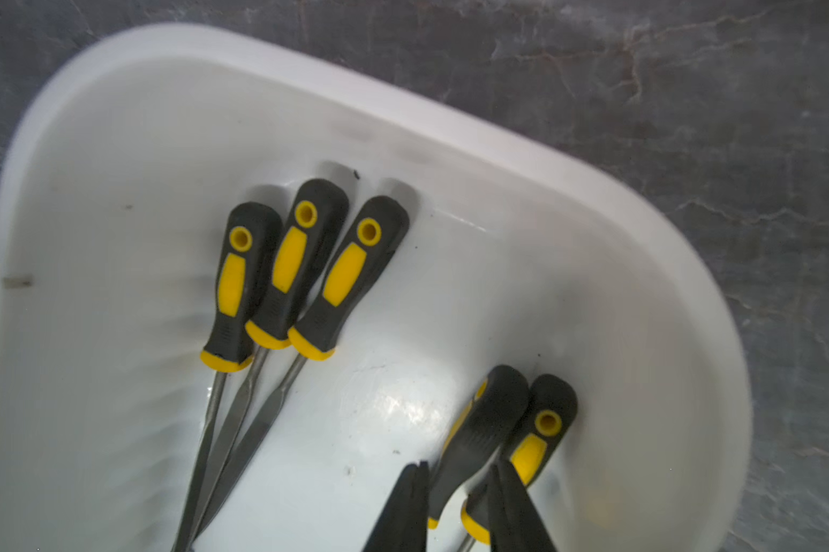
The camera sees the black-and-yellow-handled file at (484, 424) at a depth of 0.118 m.
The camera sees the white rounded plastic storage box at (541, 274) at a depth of 0.123 m.
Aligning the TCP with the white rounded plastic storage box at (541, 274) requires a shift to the right.
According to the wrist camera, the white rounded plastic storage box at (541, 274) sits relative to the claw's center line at 0.033 m up.
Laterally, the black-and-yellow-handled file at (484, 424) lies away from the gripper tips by 0.008 m to the right.
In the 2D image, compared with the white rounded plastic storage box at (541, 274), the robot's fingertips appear lower.
